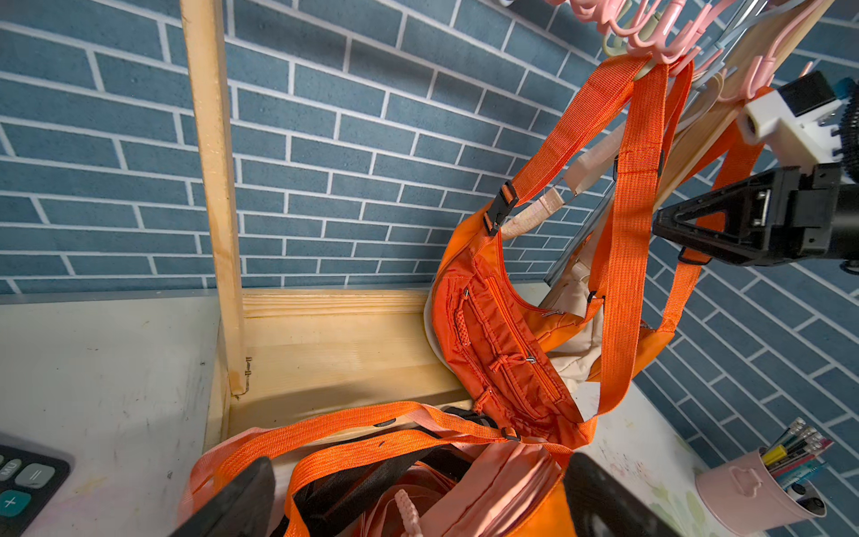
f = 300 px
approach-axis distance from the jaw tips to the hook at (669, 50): 27.3 cm
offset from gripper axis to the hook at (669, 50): Right: 22.7 cm and up: 14.4 cm
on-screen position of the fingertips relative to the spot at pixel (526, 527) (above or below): Above
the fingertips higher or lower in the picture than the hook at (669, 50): Lower
